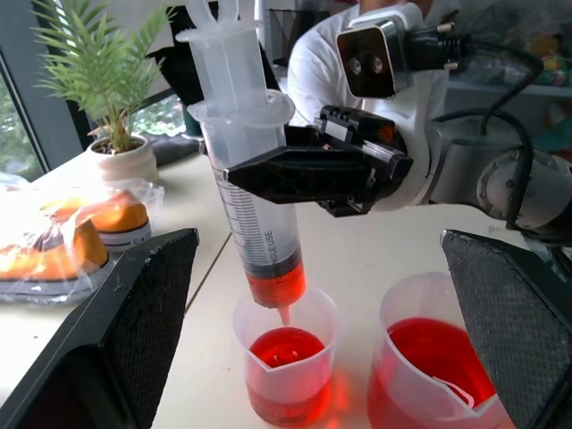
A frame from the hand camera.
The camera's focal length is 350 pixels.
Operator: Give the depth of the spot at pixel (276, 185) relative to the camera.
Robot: 17.2 cm
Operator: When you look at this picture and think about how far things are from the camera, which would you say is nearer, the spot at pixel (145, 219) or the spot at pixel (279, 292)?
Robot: the spot at pixel (279, 292)
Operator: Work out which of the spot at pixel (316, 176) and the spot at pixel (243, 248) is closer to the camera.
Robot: the spot at pixel (316, 176)
